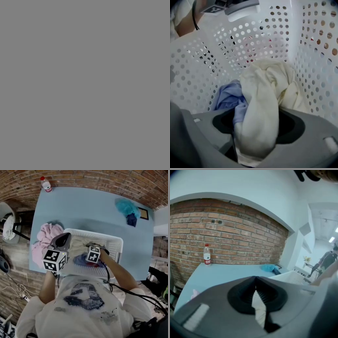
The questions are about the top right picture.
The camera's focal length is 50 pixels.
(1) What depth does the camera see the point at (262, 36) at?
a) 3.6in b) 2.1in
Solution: a)
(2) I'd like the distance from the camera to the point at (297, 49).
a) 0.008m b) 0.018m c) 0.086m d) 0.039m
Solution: c)
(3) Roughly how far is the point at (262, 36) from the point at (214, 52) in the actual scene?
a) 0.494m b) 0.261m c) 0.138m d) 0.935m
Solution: c)
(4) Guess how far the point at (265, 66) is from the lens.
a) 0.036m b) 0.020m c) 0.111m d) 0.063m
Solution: c)
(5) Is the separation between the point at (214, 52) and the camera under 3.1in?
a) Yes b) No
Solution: b)
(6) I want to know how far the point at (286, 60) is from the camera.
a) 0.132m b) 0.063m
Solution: a)
